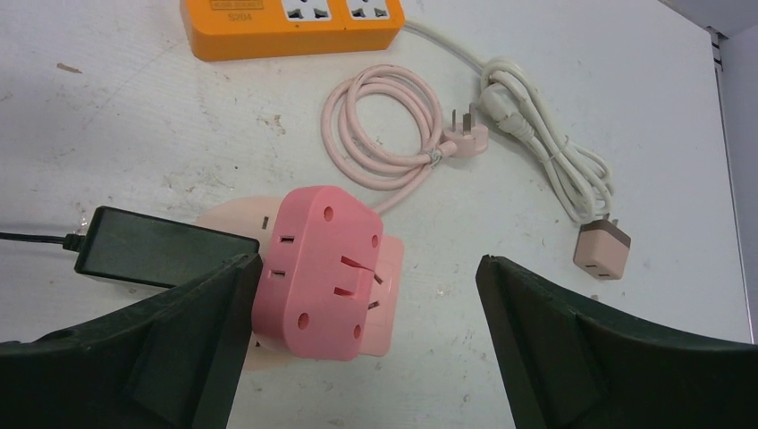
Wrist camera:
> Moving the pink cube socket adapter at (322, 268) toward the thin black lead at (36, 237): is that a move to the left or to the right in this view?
Left.
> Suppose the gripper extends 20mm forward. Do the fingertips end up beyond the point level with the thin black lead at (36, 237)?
No.
